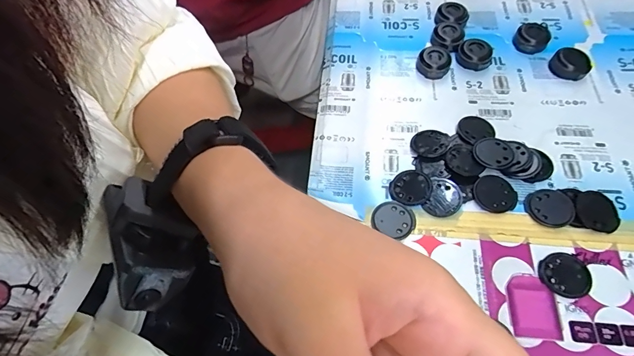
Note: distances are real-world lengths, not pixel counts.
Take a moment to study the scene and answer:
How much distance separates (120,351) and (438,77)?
0.330 meters

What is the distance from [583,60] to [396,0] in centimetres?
18.5

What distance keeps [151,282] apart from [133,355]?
0.126 meters

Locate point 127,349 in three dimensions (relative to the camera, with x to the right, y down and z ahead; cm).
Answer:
(-12.9, 11.7, 25.1)

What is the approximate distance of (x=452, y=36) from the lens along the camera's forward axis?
0.346 meters

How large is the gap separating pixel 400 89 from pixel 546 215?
6.07 inches

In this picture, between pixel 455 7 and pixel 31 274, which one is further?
pixel 455 7

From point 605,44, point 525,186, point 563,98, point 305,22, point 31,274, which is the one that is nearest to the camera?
point 31,274

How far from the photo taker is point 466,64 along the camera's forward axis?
336 mm

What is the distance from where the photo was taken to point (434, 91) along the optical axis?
1.080ft

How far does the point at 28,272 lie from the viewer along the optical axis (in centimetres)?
16.4

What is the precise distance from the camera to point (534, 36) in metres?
0.337

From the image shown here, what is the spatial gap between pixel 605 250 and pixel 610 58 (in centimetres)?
19.4

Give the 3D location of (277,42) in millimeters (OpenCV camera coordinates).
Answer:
(-71, -248, 675)

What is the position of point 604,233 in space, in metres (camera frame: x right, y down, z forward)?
(0.198, 0.038, 0.254)

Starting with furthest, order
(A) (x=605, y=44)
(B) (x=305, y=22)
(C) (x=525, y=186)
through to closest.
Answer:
(B) (x=305, y=22), (A) (x=605, y=44), (C) (x=525, y=186)

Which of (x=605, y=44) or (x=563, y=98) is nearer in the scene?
(x=563, y=98)

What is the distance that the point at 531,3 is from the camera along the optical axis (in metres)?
0.375

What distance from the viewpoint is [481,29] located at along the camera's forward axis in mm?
365

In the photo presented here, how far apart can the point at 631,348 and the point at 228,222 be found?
0.830 ft

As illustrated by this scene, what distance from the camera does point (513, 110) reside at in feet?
1.020

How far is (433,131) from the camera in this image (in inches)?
11.91

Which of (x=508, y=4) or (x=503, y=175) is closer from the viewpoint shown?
(x=503, y=175)
